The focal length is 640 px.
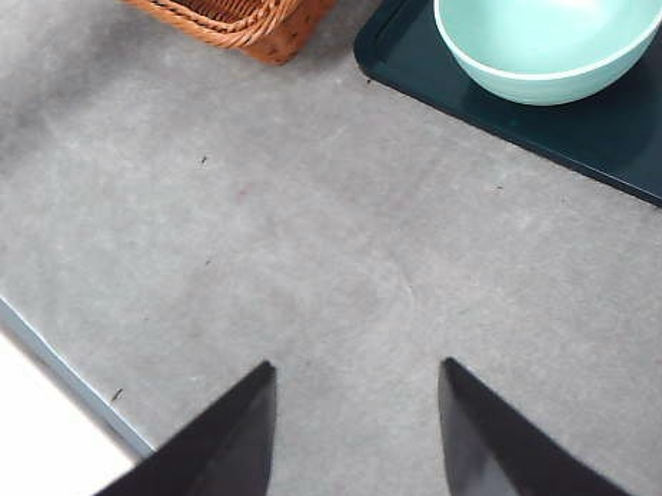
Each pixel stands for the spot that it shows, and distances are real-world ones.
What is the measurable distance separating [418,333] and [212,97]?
233 mm

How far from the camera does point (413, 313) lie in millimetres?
343

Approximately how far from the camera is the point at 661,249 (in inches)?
12.38

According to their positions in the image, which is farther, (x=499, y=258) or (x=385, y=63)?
(x=385, y=63)

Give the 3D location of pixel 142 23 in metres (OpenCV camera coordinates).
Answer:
(-0.150, -0.179, 0.516)

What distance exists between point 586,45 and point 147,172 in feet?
0.965

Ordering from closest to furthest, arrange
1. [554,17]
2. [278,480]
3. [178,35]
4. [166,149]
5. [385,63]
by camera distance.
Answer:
[278,480] → [554,17] → [385,63] → [166,149] → [178,35]

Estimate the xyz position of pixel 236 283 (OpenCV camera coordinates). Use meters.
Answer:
(-0.056, 0.021, 0.387)

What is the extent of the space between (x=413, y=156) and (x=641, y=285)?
145 mm

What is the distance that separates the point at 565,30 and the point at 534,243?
138 millimetres

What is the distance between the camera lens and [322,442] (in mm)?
333

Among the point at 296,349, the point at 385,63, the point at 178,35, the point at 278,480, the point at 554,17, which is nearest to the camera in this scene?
the point at 278,480

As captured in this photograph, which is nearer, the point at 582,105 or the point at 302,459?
the point at 302,459

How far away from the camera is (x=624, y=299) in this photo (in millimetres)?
311

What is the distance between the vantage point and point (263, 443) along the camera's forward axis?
0.110 meters

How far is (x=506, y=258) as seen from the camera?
0.339 meters

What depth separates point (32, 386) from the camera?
410 millimetres

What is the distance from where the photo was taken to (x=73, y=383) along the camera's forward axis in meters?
0.403

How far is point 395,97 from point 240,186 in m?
0.114

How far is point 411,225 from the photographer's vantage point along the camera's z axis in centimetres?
36.5

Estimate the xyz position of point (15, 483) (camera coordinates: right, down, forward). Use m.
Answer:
(-0.181, 0.135, 0.383)

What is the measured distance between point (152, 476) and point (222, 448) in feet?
0.033

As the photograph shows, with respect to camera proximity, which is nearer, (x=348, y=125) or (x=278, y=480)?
(x=278, y=480)
